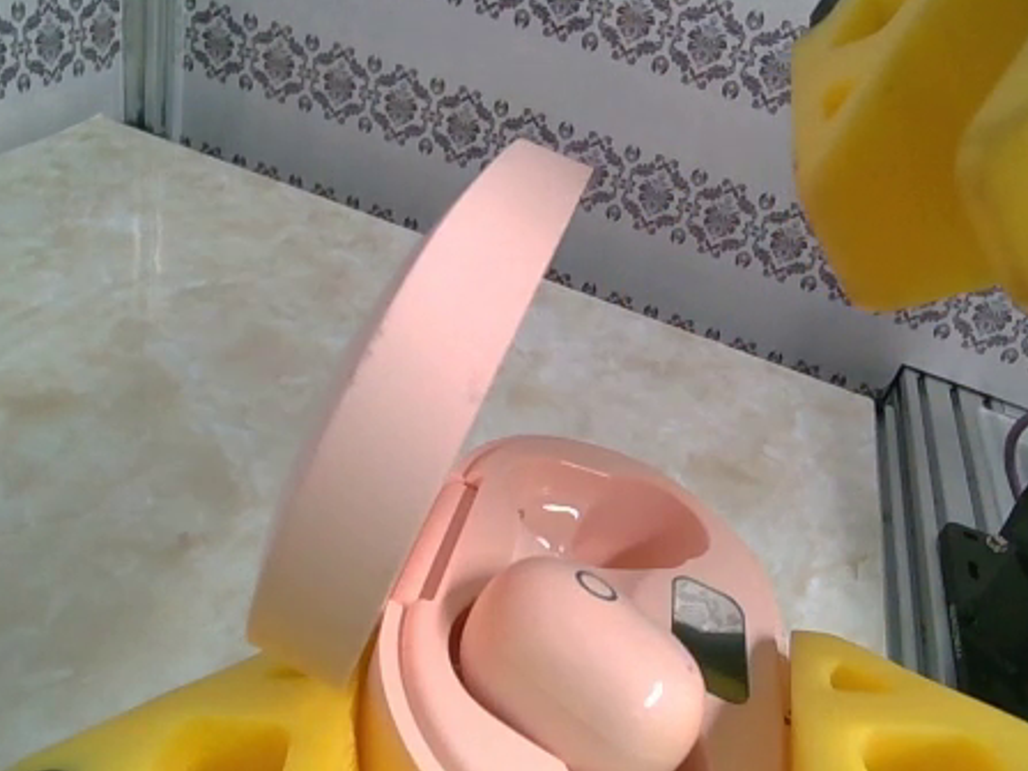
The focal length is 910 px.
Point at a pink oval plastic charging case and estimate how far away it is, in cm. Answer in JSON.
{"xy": [387, 544], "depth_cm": 6.8}
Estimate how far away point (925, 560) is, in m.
0.568
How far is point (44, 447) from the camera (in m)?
0.462
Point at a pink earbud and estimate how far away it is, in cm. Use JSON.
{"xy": [566, 659], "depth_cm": 7.1}
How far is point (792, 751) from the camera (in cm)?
7.2
